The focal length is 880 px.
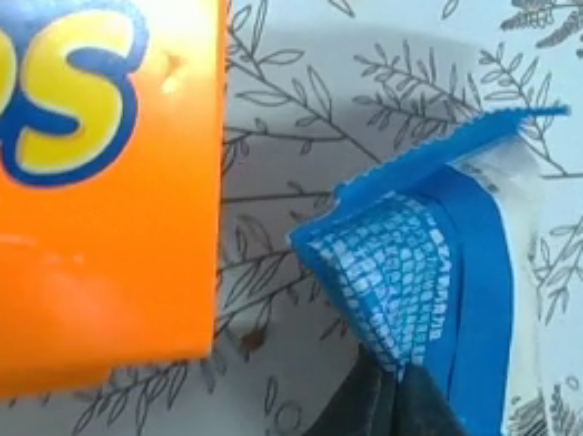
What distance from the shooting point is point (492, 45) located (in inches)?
6.89

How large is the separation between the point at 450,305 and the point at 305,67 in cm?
4.9

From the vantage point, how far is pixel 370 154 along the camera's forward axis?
0.165 m

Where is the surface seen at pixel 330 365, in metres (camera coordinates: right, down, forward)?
(0.008, 0.029, 0.169)

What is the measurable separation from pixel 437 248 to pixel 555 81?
2.66 inches

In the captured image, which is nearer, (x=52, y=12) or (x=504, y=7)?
(x=52, y=12)

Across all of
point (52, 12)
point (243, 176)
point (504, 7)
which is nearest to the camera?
point (52, 12)

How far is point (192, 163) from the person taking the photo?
0.104 metres

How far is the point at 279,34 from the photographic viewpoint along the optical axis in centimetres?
15.2

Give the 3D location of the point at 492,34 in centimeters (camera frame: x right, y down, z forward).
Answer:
(4.1, -3.7, 17.4)

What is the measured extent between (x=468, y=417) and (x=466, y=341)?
0.014 metres

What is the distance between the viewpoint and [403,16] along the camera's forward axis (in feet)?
0.537

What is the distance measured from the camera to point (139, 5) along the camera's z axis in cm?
9.8

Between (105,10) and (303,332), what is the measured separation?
0.084m

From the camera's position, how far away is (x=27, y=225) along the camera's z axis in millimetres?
97

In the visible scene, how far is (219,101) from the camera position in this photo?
0.342ft

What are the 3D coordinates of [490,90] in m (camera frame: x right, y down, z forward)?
(0.041, -0.026, 0.176)

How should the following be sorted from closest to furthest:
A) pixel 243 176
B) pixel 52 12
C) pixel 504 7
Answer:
pixel 52 12 → pixel 243 176 → pixel 504 7

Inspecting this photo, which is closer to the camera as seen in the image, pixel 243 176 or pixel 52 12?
pixel 52 12

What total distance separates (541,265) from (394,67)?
0.197 feet

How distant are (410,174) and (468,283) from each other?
2.0 cm

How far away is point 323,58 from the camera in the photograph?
0.157 m
